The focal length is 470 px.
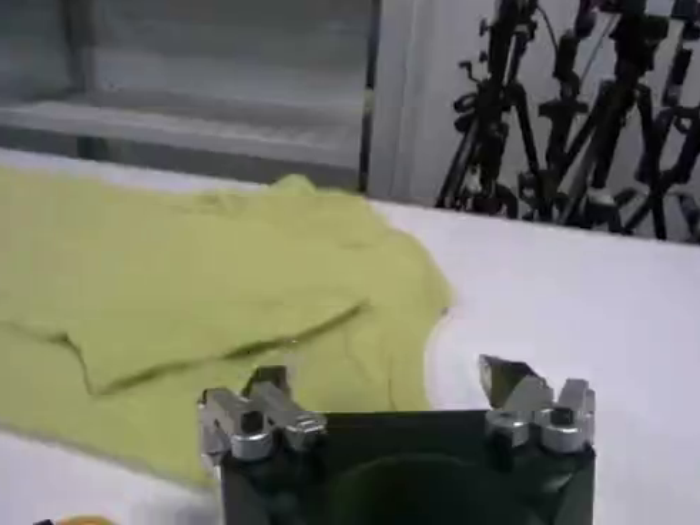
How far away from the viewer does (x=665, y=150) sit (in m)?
1.124

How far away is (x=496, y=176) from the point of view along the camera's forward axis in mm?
966

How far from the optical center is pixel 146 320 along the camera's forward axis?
0.300 m

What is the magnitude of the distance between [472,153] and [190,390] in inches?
35.36

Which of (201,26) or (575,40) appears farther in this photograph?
(201,26)

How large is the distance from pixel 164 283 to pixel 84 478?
0.163 meters

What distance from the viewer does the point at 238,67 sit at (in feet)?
4.354

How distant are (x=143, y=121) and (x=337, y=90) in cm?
49.4

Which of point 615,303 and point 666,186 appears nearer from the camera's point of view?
point 615,303

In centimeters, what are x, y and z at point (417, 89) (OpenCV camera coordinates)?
(19.8, -50.5, 137.8)

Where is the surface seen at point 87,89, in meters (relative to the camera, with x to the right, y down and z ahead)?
(-0.757, -0.500, 1.418)

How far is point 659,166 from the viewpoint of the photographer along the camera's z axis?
1141 mm

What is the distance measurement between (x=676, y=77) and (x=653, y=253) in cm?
83.7

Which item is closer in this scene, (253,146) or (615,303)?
(615,303)

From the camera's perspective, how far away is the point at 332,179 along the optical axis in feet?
4.412

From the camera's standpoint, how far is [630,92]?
96.8 cm

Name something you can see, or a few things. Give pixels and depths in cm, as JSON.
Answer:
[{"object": "shirt", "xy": [163, 287], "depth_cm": 33.8}]

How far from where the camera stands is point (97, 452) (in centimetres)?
21.1
